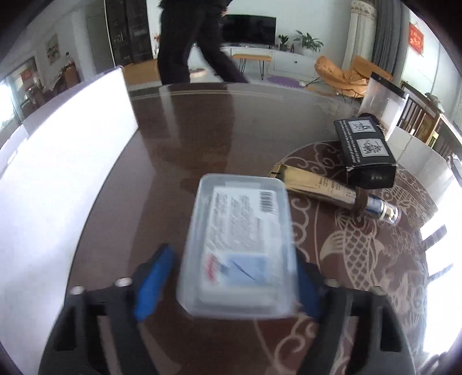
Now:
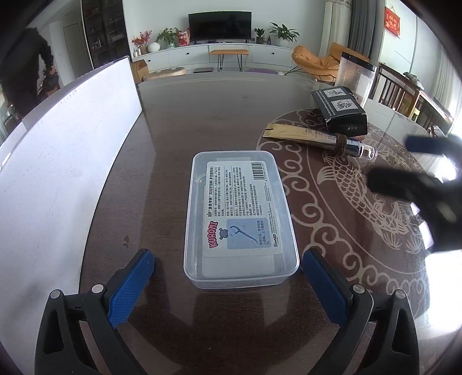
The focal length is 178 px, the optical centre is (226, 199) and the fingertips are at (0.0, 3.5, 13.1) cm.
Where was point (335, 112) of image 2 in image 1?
[361, 158]
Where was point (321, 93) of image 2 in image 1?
[346, 124]
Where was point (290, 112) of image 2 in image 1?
[306, 146]
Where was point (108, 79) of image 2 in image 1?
[102, 91]
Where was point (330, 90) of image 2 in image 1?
[356, 121]
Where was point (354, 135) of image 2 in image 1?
[377, 187]
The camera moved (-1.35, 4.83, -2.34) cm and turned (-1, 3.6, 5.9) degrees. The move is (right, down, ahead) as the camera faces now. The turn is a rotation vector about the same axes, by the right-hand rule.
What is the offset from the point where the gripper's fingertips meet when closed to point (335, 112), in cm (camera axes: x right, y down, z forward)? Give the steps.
In image 1: (361, 158)
Lens distortion: too large to triangulate
Estimated depth ~ 16.4 cm
Right of the camera ~ 13.0 cm
Down from the camera ~ -10.4 cm
From the fingertips = (right, down, depth) - fingertips = (13.0, -10.4, 16.4) - (0.0, 3.5, 13.1) = (13.0, -13.9, 3.3) cm
Between the fingers? no
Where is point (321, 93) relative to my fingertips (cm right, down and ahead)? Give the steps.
In image 1: (346, 124)
Lens distortion: too large to triangulate
Estimated depth ~ 20.2 cm
Right of the camera ~ 14.1 cm
Down from the camera ~ -15.9 cm
From the fingertips = (right, down, depth) - fingertips = (14.1, -15.9, 20.2) - (0.0, 3.5, 13.1) = (14.1, -19.4, 7.1) cm
Between the fingers? no
